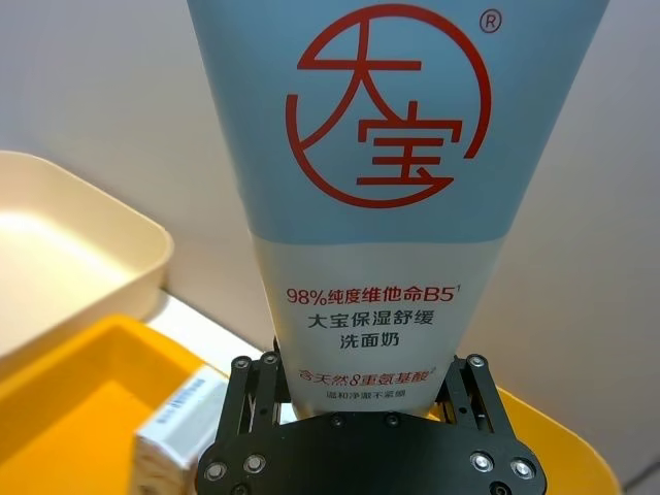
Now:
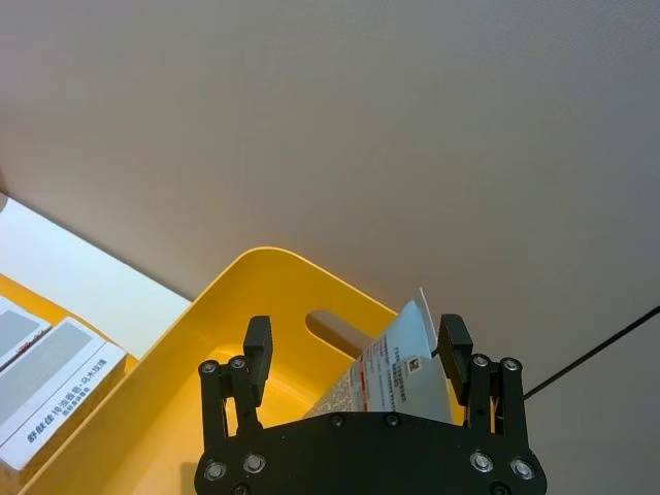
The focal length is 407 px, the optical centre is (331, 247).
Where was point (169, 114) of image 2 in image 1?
hidden
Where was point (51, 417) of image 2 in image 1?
hidden
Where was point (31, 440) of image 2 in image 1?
hidden
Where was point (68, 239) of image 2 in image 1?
[213, 329]
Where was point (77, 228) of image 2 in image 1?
[220, 319]
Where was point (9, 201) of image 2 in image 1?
[171, 298]
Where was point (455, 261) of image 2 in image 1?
[554, 343]
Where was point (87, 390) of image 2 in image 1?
hidden
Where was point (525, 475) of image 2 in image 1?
on the gripper
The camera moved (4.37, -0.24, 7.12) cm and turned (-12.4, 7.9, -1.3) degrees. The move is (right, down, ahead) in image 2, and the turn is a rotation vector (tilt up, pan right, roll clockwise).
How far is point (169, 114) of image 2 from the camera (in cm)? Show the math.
In image 1: hidden, so can't triangulate
Estimated depth ≈ 27.1 cm
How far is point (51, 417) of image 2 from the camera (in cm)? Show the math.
In image 1: hidden, so can't triangulate
Estimated depth ≈ 16.8 cm
